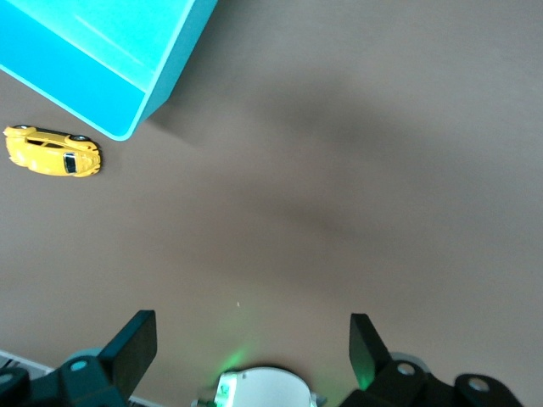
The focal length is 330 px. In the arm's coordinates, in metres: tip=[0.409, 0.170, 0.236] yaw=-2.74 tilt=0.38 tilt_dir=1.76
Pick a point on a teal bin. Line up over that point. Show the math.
Teal bin: at (102, 51)
Going straight down, the gripper lands at: (281, 168)
Error right in the image ≈ -0.183 m
Error up in the image ≈ 0.128 m
Image right, in the arm's axes = (cos(yaw), sin(yaw)) = (cos(-2.74), sin(-2.74)) = (-0.920, -0.391)
Image up, in the arm's axes = (-sin(yaw), cos(yaw)) = (0.391, -0.920)
Move = error right × image right + error up × image up = -0.183 × (-0.920, -0.391) + 0.128 × (0.391, -0.920) = (0.218, -0.046) m
Target = tip + move = (0.409, 0.170) + (0.218, -0.046) = (0.627, 0.124) m
Length of the move = √(0.218² + (-0.046)²) = 0.223 m
Lined up before the move (within 0.02 m)? 0.223 ≥ 0.02, so no
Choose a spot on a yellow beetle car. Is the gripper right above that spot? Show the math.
Yellow beetle car: at (53, 152)
Going straight down, the gripper lands at: (281, 168)
Error right in the image ≈ -0.252 m
Error up in the image ≈ 0.028 m
Image right, in the arm's axes = (cos(yaw), sin(yaw)) = (cos(-2.74), sin(-2.74)) = (-0.920, -0.391)
Image up, in the arm's axes = (-sin(yaw), cos(yaw)) = (0.391, -0.920)
Move = error right × image right + error up × image up = -0.252 × (-0.920, -0.391) + 0.028 × (0.391, -0.920) = (0.243, 0.073) m
Target = tip + move = (0.409, 0.170) + (0.243, 0.073) = (0.652, 0.243) m
Length of the move = √(0.243² + 0.073²) = 0.254 m
Lined up (within 0.02 m)? 0.254 ≥ 0.02, so no
